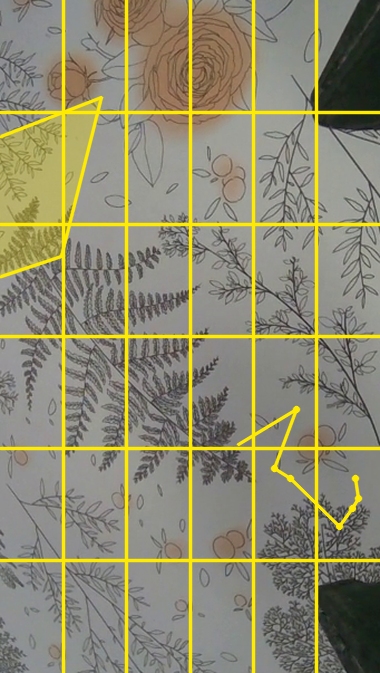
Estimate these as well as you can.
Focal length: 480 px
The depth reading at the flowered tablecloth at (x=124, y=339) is 8.3 inches.
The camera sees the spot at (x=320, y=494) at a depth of 7.5 inches.
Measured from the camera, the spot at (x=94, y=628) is 9.0 inches away.
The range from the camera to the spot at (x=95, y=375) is 8.5 inches.
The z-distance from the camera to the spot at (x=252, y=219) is 7.5 inches.
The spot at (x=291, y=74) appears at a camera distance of 7.1 inches.
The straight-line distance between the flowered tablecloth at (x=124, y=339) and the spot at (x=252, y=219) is 2.9 inches.
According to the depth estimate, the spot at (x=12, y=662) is 9.8 inches from the camera.
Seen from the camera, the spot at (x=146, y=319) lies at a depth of 8.1 inches.
